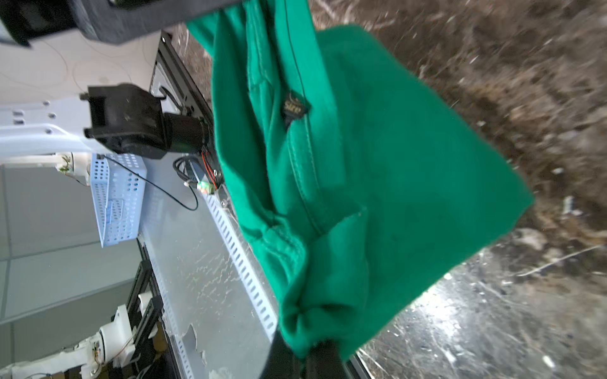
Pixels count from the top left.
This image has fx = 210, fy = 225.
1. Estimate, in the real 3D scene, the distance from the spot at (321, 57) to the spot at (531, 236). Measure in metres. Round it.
about 0.18m
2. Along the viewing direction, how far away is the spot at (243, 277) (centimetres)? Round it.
about 35cm
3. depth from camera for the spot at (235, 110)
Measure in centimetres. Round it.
about 11cm
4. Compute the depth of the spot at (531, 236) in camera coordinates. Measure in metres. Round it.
about 0.14m
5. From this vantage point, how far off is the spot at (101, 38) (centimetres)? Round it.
about 11cm
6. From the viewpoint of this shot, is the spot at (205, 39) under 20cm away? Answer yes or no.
yes
